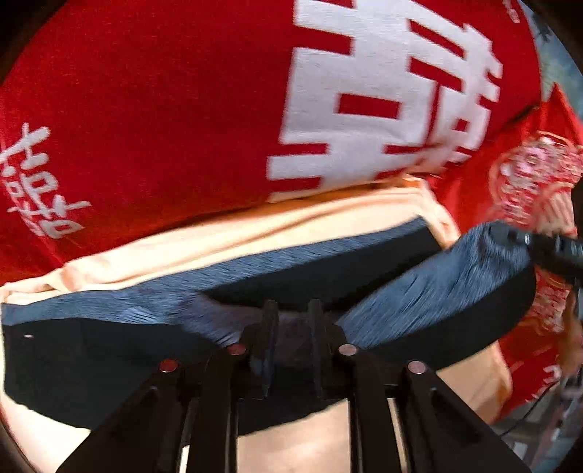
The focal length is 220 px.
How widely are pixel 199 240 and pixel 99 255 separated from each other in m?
0.144

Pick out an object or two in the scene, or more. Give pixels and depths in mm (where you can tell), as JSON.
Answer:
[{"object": "dark pants", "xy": [109, 349]}, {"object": "smooth peach sheet", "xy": [254, 226], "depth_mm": 239}, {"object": "plush red blanket", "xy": [153, 108]}]

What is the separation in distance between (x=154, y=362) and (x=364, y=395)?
214 millimetres

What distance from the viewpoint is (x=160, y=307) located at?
0.663 feet

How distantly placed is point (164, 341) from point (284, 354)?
129 millimetres

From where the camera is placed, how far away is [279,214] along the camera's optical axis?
24.9 cm

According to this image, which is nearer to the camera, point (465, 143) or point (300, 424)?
point (300, 424)

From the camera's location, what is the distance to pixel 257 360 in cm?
7.8

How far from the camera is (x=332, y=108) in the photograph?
162mm

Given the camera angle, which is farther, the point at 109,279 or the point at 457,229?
the point at 457,229

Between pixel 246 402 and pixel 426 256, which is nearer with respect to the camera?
pixel 246 402

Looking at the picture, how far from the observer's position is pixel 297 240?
25.0cm

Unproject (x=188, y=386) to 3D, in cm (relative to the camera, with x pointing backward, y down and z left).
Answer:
(-6.5, 5.1, 3.9)

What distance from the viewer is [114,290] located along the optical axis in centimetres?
20.0

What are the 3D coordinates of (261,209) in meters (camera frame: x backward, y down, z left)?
(-0.251, -0.044, 0.036)

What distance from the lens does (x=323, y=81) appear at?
139 millimetres

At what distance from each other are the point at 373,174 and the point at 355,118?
8.5cm

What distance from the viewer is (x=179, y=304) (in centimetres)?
20.6
